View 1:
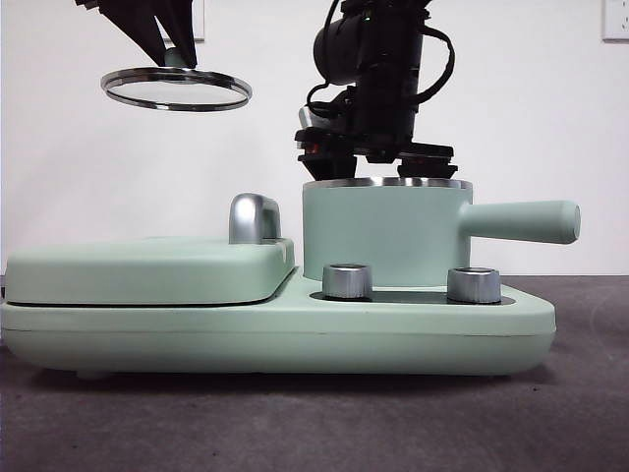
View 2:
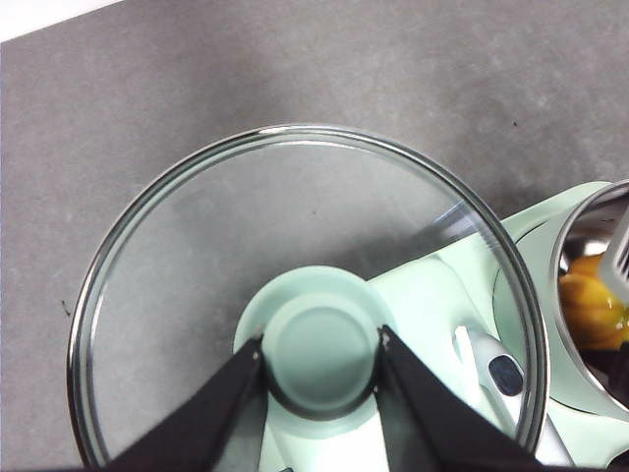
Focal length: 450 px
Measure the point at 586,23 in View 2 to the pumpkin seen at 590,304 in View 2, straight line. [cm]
34.6 centimeters

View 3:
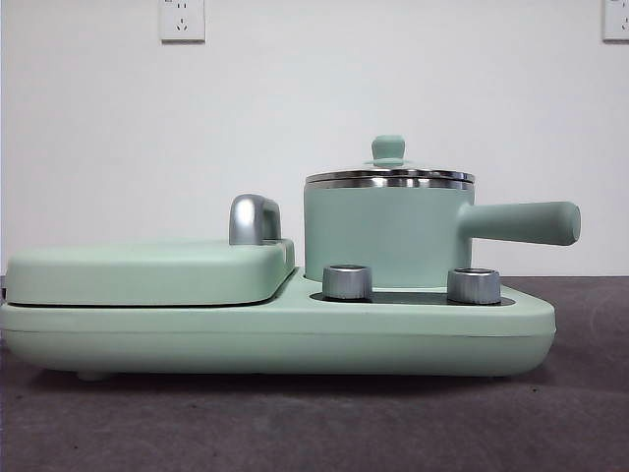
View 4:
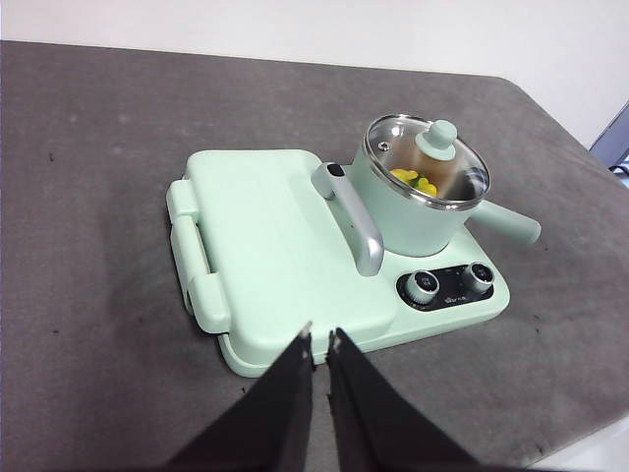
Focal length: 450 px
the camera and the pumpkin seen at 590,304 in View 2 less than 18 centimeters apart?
No

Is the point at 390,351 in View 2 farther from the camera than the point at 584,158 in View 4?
No

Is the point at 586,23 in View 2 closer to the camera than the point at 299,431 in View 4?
No

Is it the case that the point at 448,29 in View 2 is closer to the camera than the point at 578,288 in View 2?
No

